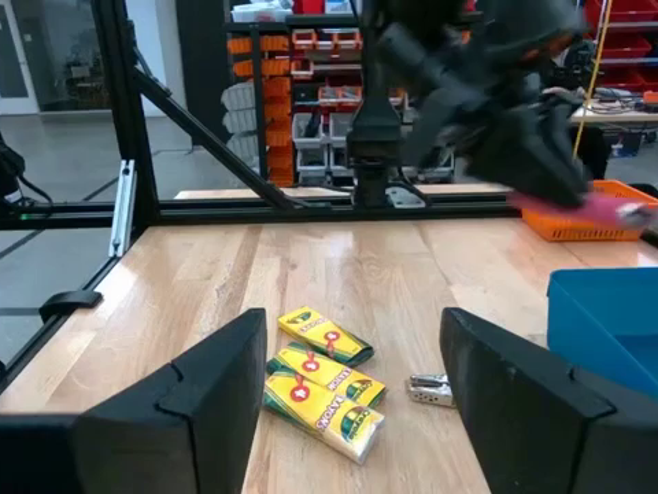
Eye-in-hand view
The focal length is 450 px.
Distance of the spot at pixel column 642, row 316 from camera < 64 cm? Answer yes or no.

yes

Report the depth value at the spot at pixel column 198, row 371. Answer in a sentence.

The range from the camera to the spot at pixel column 198, row 371 is 7.0 cm.

Range to the spot at pixel column 233, row 118? Answer in a sentence.

The image puts the spot at pixel column 233, row 118 at a depth of 264.1 cm.

